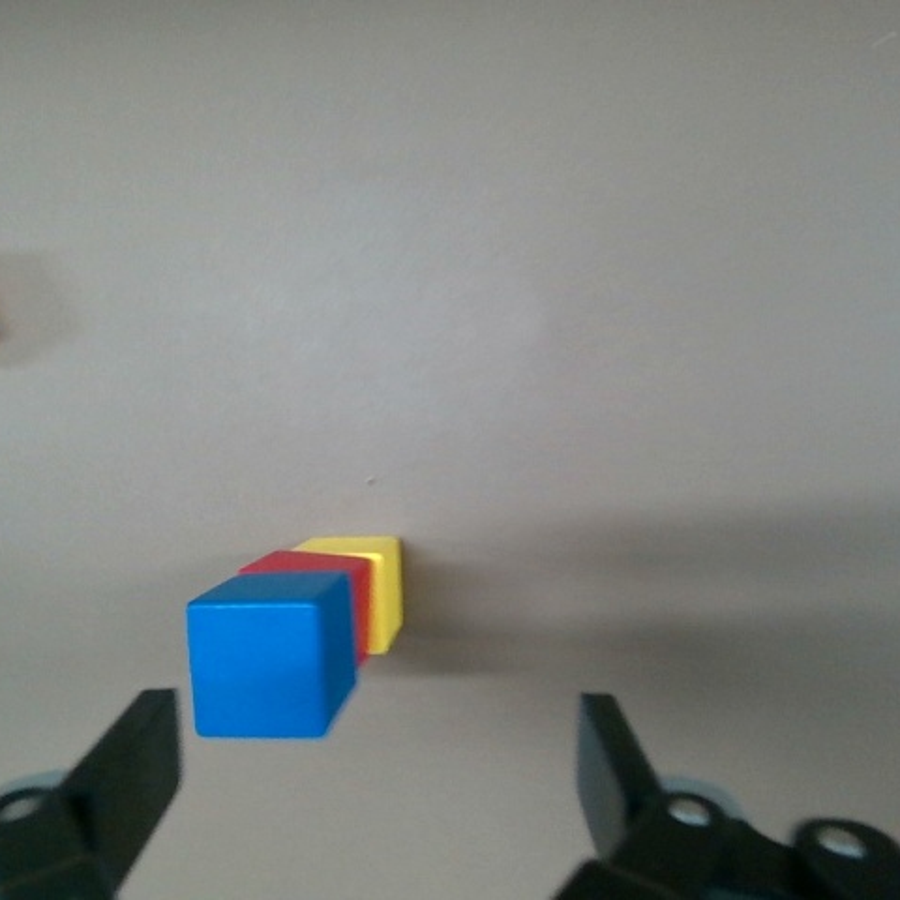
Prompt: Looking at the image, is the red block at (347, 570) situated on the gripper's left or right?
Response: left

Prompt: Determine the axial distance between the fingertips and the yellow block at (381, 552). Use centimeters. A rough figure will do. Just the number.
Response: 19

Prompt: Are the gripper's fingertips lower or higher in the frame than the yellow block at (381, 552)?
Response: Lower

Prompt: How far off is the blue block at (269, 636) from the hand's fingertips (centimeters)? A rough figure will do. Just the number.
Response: 9

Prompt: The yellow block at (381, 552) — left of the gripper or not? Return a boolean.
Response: True

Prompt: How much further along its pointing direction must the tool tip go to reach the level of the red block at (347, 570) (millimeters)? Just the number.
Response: 131

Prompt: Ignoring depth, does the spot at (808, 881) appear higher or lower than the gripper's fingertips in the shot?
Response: Lower

